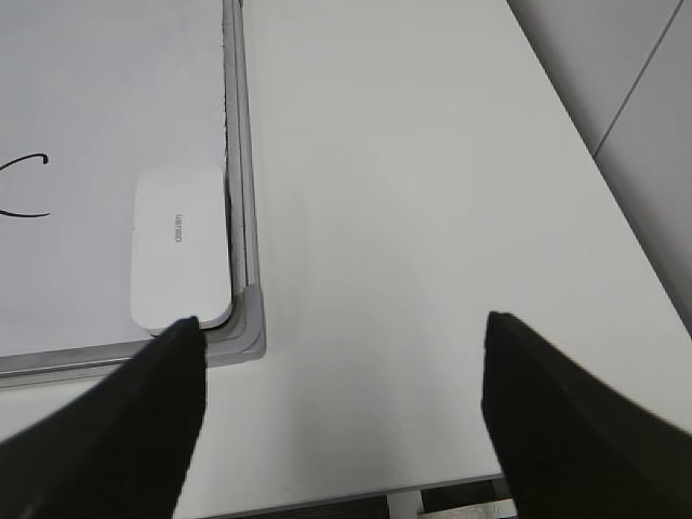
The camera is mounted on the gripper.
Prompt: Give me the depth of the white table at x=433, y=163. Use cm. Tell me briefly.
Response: Approximately 45.1 cm.

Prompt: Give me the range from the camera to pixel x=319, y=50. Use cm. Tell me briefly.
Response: It's about 53.6 cm away.

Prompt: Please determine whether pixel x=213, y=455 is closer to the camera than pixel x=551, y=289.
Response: yes

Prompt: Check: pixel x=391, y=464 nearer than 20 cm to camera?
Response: no

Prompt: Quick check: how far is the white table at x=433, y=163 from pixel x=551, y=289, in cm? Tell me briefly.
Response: Close to 14.2 cm.

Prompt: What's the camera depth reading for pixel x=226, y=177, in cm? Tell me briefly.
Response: Looks like 41.7 cm.

